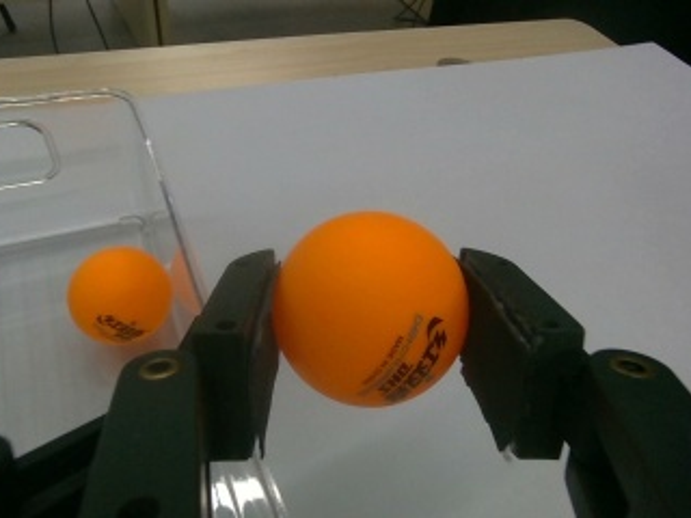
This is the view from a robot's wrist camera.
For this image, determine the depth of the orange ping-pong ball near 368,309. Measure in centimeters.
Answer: 7.0 centimeters
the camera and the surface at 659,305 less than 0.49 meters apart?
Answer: yes
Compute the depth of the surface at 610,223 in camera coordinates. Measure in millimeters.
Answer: 323 millimeters
